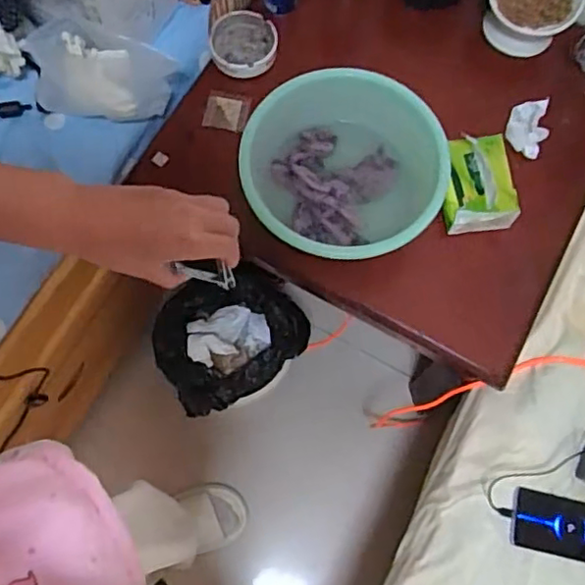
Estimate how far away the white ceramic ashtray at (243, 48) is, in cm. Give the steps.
Endpoints: (243, 10), (243, 79)
True size ~ 10.1 cm
Size in pixels = 79 - 10 = 69 px
Focal length ~ 620 px
Distance from the camera = focal length * true size / size in pixels = 620 * 10.1 / 69 = 90.8 cm
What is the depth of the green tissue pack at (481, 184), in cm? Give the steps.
Endpoints: (482, 136), (482, 231)
True size ~ 12.6 cm
Size in pixels = 231 - 136 = 95 px
Distance from the camera = focal length * true size / size in pixels = 620 * 12.6 / 95 = 82.2 cm
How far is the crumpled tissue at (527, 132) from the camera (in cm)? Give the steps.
Endpoints: (530, 100), (530, 160)
True size ~ 8.4 cm
Size in pixels = 160 - 100 = 60 px
Distance from the camera = focal length * true size / size in pixels = 620 * 8.4 / 60 = 86.8 cm
